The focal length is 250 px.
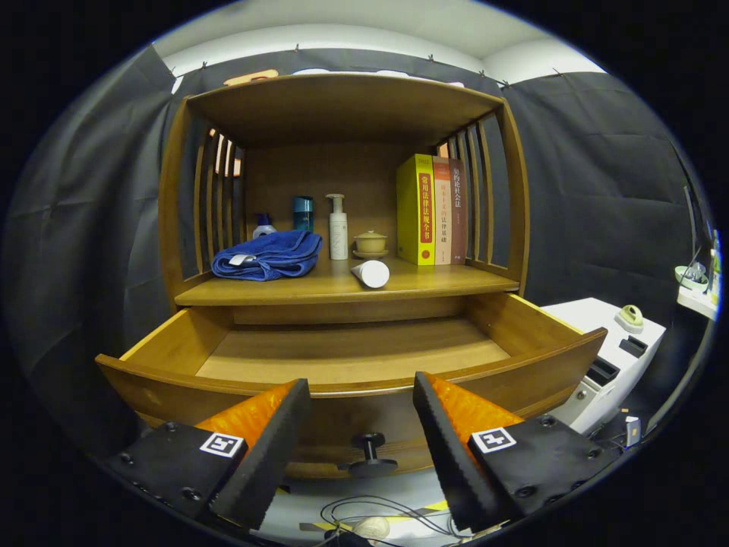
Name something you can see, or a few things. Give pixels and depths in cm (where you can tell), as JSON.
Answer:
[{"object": "small spray bottle", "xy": [263, 225], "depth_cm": 59.4}, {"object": "white tube", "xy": [371, 273], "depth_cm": 32.9}, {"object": "teal bottle", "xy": [302, 213], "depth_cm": 58.9}, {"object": "small lidded cup", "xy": [370, 243], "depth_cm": 59.7}, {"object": "black drawer knob", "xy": [369, 454]}, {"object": "blue towel", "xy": [269, 257], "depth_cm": 40.1}]

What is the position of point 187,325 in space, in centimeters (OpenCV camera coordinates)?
(-27.0, 8.8, 30.2)

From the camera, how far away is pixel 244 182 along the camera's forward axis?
579mm

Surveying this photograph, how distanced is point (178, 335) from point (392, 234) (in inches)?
22.42

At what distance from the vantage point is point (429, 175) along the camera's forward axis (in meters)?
0.482

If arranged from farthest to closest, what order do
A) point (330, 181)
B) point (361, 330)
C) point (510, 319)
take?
point (330, 181) > point (361, 330) > point (510, 319)

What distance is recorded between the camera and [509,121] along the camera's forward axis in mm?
286

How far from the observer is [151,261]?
0.702m

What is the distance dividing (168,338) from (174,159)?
0.306 metres

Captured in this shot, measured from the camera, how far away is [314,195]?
0.623 m

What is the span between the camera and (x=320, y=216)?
63.8cm

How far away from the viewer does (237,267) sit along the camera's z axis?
40.0 centimetres

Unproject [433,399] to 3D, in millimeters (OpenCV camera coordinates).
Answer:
(35, 72, 107)

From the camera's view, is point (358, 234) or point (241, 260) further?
point (358, 234)

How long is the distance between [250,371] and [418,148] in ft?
2.395

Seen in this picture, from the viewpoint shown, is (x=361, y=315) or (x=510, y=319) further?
(x=361, y=315)

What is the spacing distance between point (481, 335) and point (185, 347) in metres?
0.514

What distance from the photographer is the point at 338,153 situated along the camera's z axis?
1.975ft
